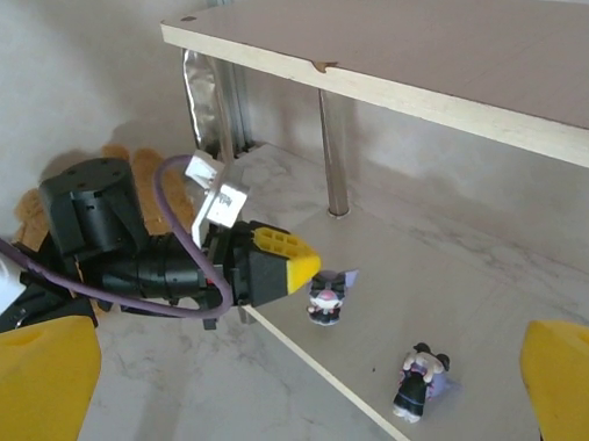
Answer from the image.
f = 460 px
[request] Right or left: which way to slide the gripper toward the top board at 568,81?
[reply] right
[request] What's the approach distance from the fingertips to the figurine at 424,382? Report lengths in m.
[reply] 0.184
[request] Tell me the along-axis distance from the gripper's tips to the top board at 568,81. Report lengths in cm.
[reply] 13.2
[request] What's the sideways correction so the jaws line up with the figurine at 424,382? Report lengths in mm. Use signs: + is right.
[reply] 90
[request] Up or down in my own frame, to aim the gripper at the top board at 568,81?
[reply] up
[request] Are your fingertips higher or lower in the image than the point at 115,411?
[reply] higher
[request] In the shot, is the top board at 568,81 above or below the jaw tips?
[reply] above
